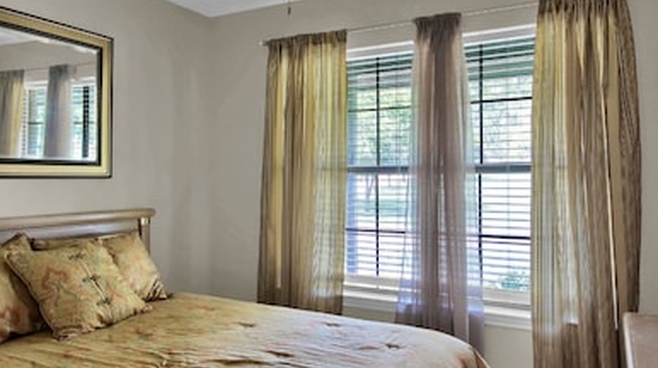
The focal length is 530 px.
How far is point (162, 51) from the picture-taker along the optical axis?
3.62m

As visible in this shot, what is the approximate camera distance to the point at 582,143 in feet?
9.01

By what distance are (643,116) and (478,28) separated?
98 cm

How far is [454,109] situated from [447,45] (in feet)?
1.26

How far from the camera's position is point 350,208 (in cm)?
355

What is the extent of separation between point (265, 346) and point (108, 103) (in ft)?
6.12

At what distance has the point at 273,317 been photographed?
2622mm

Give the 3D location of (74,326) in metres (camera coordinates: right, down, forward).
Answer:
(-1.11, 0.62, 2.29)

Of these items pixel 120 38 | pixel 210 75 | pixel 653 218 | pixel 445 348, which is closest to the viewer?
pixel 445 348

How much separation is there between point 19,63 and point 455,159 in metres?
2.42

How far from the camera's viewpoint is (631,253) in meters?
2.67

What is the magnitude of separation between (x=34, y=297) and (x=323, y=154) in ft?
6.16

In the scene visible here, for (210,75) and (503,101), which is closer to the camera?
(503,101)

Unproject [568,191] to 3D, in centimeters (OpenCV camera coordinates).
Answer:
(122, 4, 278)

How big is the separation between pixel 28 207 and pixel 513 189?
8.73 feet

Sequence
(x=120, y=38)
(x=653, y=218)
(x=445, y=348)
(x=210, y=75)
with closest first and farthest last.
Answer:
(x=445, y=348) < (x=653, y=218) < (x=120, y=38) < (x=210, y=75)

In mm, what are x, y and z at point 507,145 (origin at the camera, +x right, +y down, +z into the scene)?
(1014, -221, 3083)

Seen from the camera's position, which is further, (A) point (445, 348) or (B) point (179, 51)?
(B) point (179, 51)

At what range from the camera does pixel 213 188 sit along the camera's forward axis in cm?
401

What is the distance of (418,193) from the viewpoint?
10.4 feet

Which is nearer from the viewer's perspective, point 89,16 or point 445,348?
point 445,348

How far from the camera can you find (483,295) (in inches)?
123

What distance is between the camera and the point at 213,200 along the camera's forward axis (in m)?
4.01
